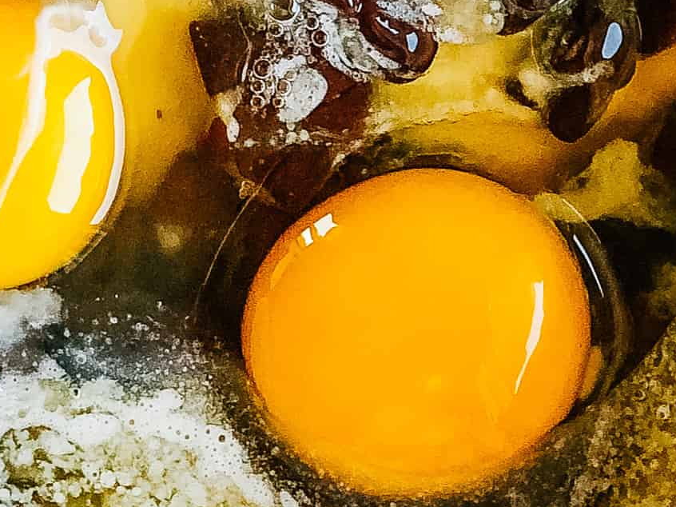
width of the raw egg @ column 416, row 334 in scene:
1.6 in
